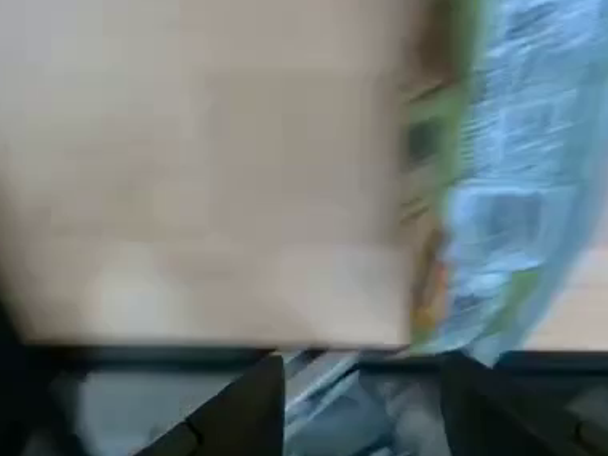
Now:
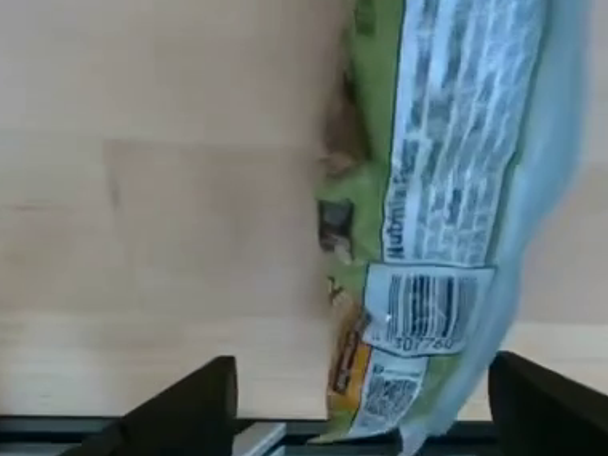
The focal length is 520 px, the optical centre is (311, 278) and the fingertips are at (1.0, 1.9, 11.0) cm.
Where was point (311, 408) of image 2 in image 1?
[384, 334]
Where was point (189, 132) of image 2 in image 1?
[270, 58]
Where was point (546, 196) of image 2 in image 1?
out of view
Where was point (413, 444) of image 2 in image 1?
[489, 358]
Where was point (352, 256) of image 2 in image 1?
[438, 175]
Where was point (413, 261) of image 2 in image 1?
[497, 179]
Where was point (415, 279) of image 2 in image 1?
[497, 196]
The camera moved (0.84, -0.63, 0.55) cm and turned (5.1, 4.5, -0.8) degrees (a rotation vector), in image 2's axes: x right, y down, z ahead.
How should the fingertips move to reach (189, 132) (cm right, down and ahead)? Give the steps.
Same point in image 1: (270, 58)
Lens distortion: small
Corrected for the turn = (270, 58) rotated by (-5.1, -4.5, 0.8) degrees = (233, 108)
Parallax in x = 233 - 189 = 44 px
Pixels from centre = 233 - 311 = -78 px
Depth = (focal length * move right - pixels from centre * move ahead) / parallax = (520 * 0.84 - (-78) * 0.55) / 44 = (436.8 - (-42.9)) / 44 = 479.7 / 44 = 10.9 cm
Right of the camera = (x - centre x) * depth / focal length = (189 - 311) * 10.9 / 520 = -2.6 cm
Down from the camera = (y - centre y) * depth / focal length = (132 - 278) * 10.9 / 520 = -3.1 cm
Offset = (right, down, depth) - fingertips = (-2.6, -3.1, 10.9) - (1.0, 1.9, 11.0) = (-3.6, -5.0, -0.1) cm
Between the fingers? no
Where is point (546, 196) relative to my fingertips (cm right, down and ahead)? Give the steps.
Same point in image 1: out of view, so can't triangulate
Depth by eye ≈ 9.0 cm
Right of the camera = (x - centre x) * depth / focal length = (546 - 311) * 9.0 / 520 = 4.1 cm
Down from the camera = (y - centre y) * depth / focal length = (196 - 278) * 9.0 / 520 = -1.4 cm
Offset = (right, down, depth) - fingertips = (4.1, -1.4, 9.0) - (1.0, 1.9, 11.0) = (3.1, -3.3, -2.0) cm
Between the fingers? no
